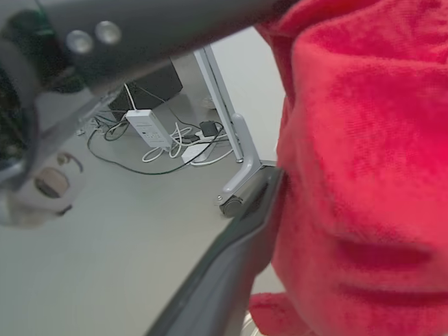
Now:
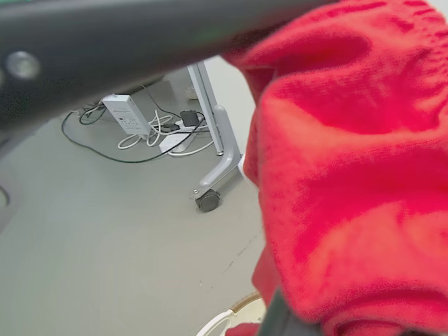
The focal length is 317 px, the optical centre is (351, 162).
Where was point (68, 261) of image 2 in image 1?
[102, 270]
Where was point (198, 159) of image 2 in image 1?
[219, 167]
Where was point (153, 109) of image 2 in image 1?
[173, 122]
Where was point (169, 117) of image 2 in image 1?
[189, 128]
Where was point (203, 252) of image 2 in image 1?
hidden
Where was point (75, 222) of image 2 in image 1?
[107, 233]
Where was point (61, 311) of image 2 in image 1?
[98, 317]
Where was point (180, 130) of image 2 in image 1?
[200, 140]
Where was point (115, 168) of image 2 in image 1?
[141, 181]
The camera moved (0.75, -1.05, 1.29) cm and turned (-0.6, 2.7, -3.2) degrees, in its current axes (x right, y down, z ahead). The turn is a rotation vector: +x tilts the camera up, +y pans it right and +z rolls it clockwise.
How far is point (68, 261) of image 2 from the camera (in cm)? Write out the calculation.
Same point in image 1: (102, 270)
Lens distortion: too large to triangulate
Estimated depth: about 77.7 cm
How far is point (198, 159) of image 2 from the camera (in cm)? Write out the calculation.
Same point in image 1: (219, 167)
Lens distortion: small
With the camera's turn undone = (219, 167) rotated by (0.6, -2.7, 3.2) degrees = (201, 156)
Disparity in x = 201 - 198 = 3 px, too small to triangulate
Estimated depth: about 113.4 cm
